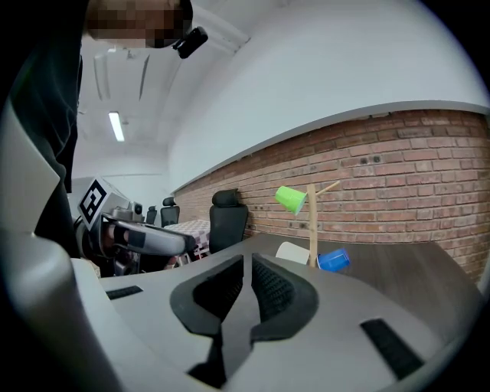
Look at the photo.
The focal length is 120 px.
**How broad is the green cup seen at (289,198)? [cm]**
Somewhere near 5.8 cm.

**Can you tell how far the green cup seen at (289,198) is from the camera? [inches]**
It's about 12.1 in away.

